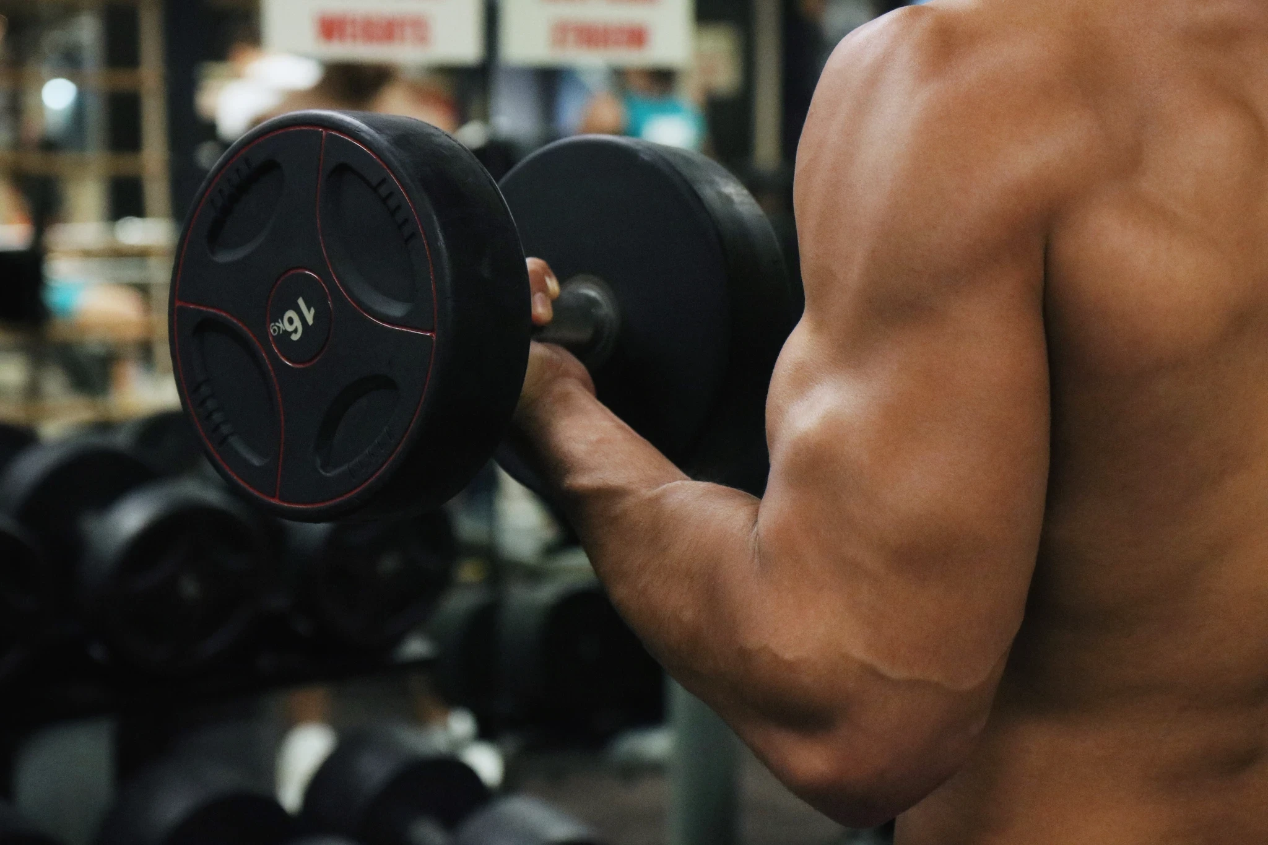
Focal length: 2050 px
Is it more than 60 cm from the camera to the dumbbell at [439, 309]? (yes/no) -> Yes
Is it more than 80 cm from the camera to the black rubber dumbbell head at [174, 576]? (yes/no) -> Yes
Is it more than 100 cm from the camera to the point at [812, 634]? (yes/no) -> No
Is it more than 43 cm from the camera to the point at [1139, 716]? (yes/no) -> Yes
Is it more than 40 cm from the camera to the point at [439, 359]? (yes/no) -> Yes
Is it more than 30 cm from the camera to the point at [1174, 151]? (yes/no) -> Yes
